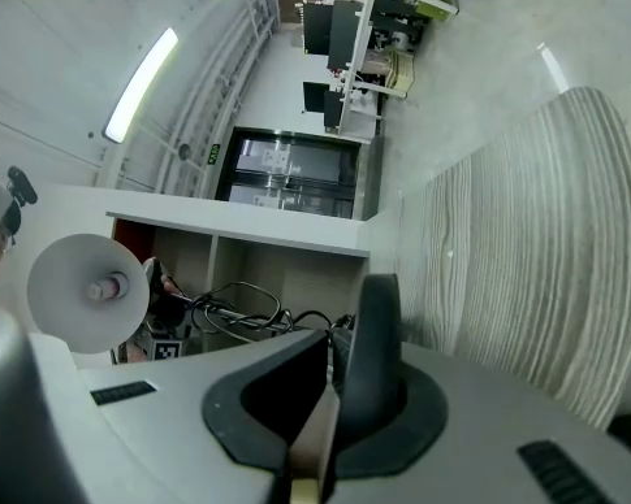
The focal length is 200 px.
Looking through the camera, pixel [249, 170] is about 310 centimeters away.
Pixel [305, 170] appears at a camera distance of 308 centimeters.
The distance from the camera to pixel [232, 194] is 314 centimeters.
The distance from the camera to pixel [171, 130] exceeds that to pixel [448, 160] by 74 centimeters.
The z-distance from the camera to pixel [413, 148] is 170 centimeters.
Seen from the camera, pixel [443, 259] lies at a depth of 13 centimeters.
